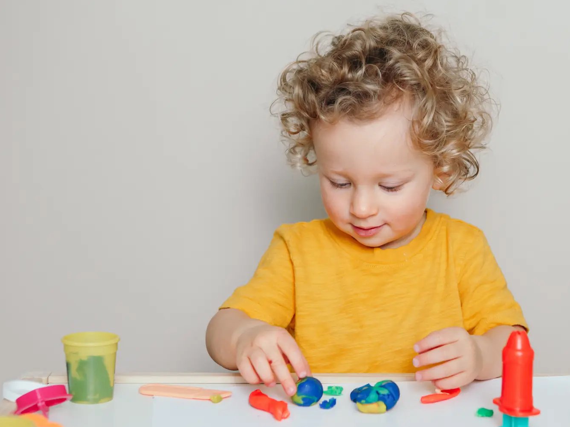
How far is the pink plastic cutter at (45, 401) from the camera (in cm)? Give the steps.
Edge pixels: (14, 413), (67, 390)
True span parallel to the image plane ≈ 5.9 cm
Span in the image = sqrt((67 - 14)^2 + (413 - 390)^2) = 58 px
Focal length ≈ 810 px
Depth = focal length * true span / span in the image = 810 * 5.9 / 58 = 82.4 cm
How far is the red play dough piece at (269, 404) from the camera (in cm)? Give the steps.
Edge pixels: (249, 395), (289, 415)
True span parallel to the image plane ≈ 4.6 cm
Span in the image = sqrt((289 - 249)^2 + (415 - 395)^2) = 45 px
Depth = focal length * true span / span in the image = 810 * 4.6 / 45 = 82.8 cm
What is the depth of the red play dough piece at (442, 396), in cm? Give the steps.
Edge pixels: (420, 401), (460, 391)
True span parallel to the image plane ≈ 4.5 cm
Span in the image = sqrt((460 - 420)^2 + (401 - 391)^2) = 41 px
Depth = focal length * true span / span in the image = 810 * 4.5 / 41 = 88.9 cm
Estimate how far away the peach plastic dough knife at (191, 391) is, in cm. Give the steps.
Edge pixels: (138, 388), (230, 395)
True span parallel to the image plane ≈ 10.2 cm
Span in the image = sqrt((230 - 138)^2 + (395 - 388)^2) = 92 px
Depth = focal length * true span / span in the image = 810 * 10.2 / 92 = 89.8 cm
